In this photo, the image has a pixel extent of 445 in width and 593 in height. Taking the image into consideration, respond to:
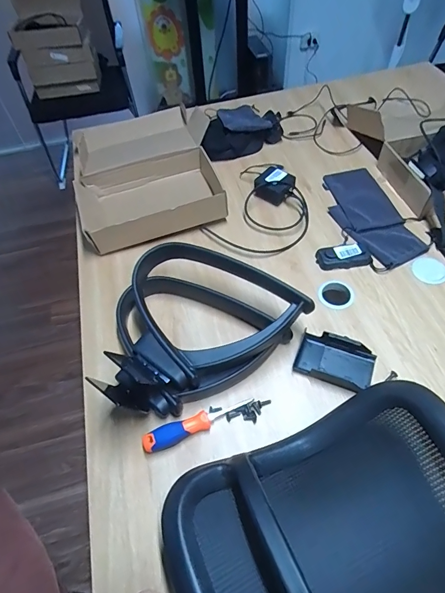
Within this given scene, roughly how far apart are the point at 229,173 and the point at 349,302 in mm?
482

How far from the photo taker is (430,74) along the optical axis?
45.86 inches

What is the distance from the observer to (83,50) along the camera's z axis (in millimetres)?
1744

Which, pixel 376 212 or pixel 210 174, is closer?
pixel 376 212

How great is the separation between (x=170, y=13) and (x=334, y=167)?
1946 mm

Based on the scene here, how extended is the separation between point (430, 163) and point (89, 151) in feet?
2.992

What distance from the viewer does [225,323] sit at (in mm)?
717

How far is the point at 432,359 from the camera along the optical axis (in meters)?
0.644

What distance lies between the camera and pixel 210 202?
0.816 m

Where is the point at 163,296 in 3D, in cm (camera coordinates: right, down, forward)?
(-11.9, -0.1, 74.5)

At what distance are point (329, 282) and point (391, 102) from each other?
27.22 inches

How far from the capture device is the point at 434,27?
2.135 meters

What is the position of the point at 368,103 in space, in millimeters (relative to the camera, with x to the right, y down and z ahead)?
(446, -589, 1131)

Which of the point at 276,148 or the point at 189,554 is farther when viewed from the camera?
the point at 276,148

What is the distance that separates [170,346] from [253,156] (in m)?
0.659

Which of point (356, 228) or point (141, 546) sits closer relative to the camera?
point (141, 546)

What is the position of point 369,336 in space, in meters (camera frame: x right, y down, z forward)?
(0.271, 0.073, 0.683)

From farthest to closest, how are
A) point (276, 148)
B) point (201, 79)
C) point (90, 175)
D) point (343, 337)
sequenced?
point (201, 79) → point (276, 148) → point (90, 175) → point (343, 337)

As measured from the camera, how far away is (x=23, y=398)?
60.09 inches

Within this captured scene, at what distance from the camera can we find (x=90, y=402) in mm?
638

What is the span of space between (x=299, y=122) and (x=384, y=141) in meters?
0.326

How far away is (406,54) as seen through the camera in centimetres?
219.8

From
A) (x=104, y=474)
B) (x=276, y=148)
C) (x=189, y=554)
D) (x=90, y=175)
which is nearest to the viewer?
(x=189, y=554)
